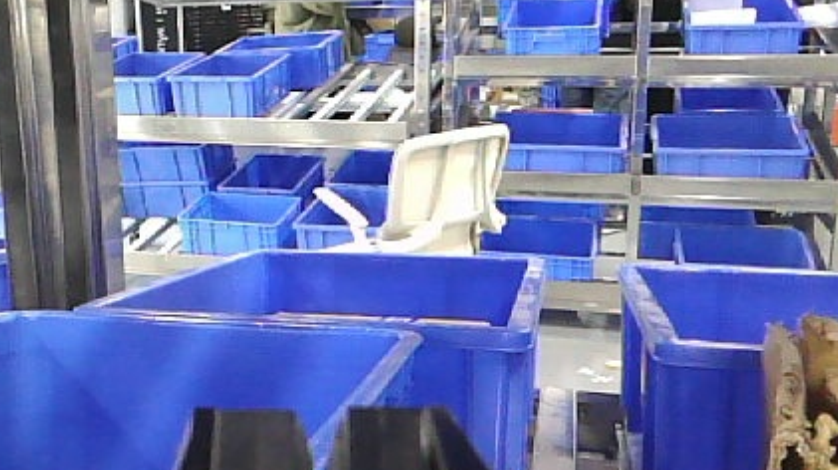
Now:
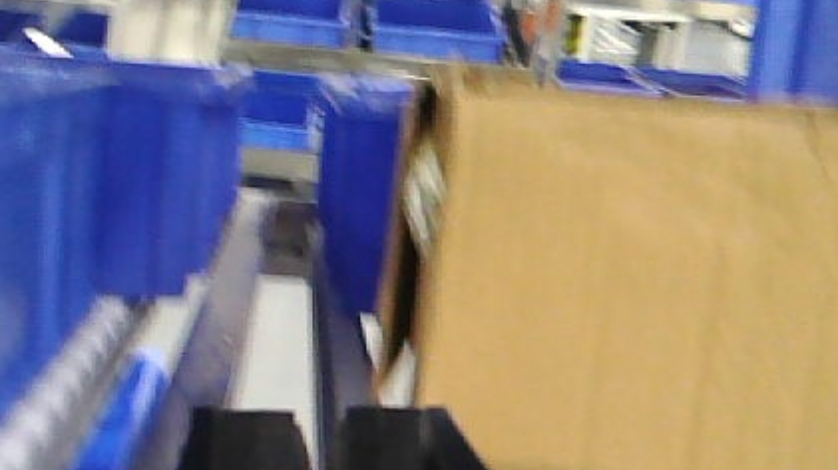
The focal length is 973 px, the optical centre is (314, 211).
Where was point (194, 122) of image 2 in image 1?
[497, 367]
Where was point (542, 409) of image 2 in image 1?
out of view
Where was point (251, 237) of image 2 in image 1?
[556, 453]
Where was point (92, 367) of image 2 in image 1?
out of view
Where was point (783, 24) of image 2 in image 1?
out of view
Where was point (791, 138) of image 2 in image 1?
out of view
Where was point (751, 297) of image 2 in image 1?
out of view
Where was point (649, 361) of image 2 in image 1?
out of view
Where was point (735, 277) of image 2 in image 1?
out of view
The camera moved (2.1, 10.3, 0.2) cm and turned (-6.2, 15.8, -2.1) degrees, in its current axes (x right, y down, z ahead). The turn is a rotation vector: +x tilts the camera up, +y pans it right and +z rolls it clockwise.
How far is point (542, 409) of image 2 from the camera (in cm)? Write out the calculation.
In image 1: out of view, so can't triangulate
Depth ≈ 39.5 cm
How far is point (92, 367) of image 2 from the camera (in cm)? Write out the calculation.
In image 1: out of view, so can't triangulate
Depth ≈ 62.1 cm
